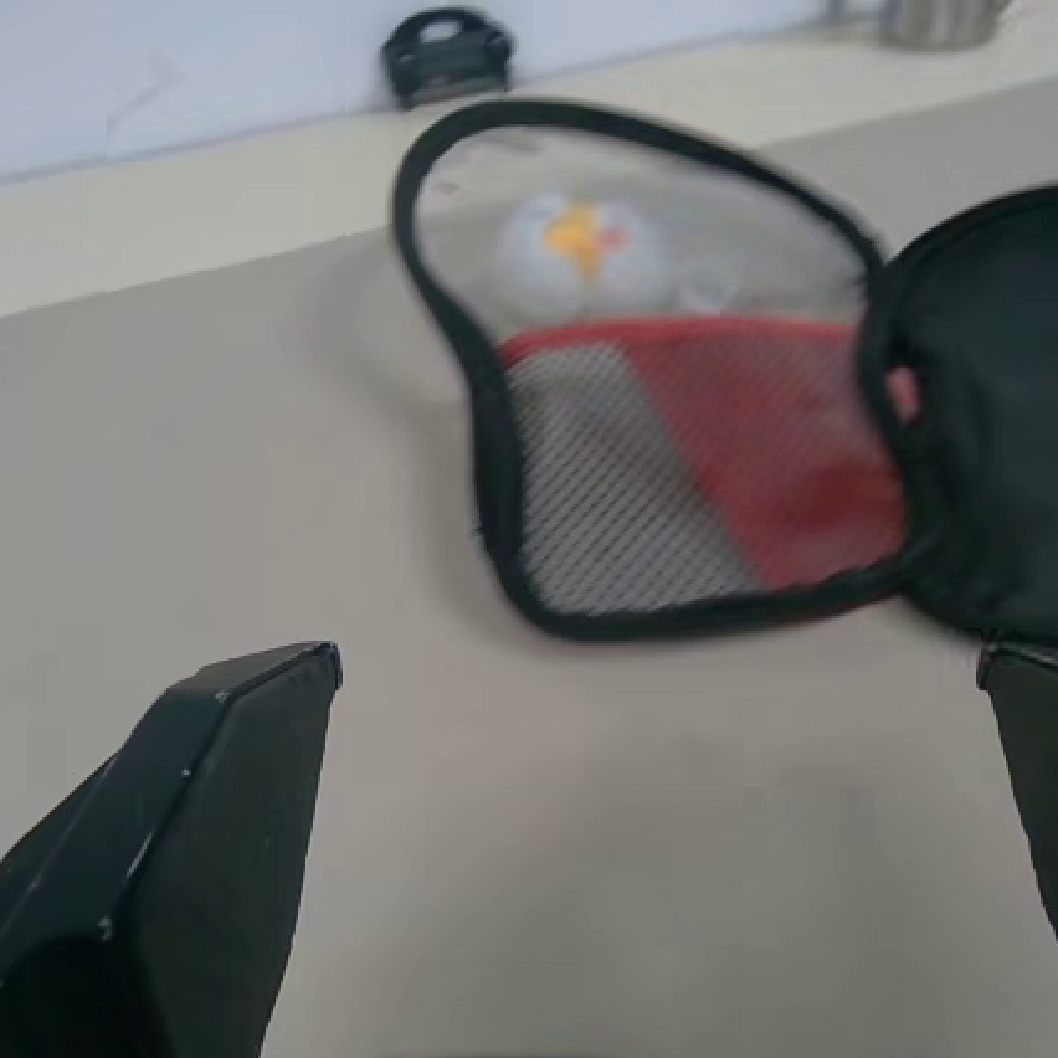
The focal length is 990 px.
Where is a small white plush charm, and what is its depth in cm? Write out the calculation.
Location: (574, 259)
Edge pixels: (494, 266), (662, 246)
Size in pixels = √((662 − 494)² + (266 − 246)²) = 169 px
True size ≈ 5.8 cm
Distance = focal length × true size ÷ size in pixels = 990 × 5.8 ÷ 169 = 34.0 cm
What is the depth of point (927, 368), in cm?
28.5
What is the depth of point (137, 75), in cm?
51.4
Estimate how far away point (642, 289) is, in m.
0.330
